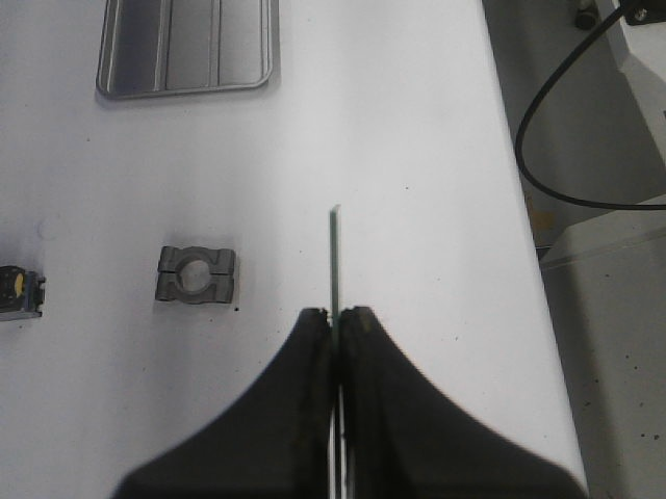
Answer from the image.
farther from lens, point (x=278, y=392) or point (x=361, y=237): point (x=361, y=237)
more remote of point (x=236, y=28) and point (x=556, y=165): point (x=556, y=165)
sensor-to-point (x=208, y=138) distance (inches): 16.0
lens-to-point (x=162, y=127) distance (inches): 16.3
point (x=508, y=147) distance from lens (inches): 15.2
point (x=162, y=127) to point (x=208, y=138) straight line (inches): 1.6
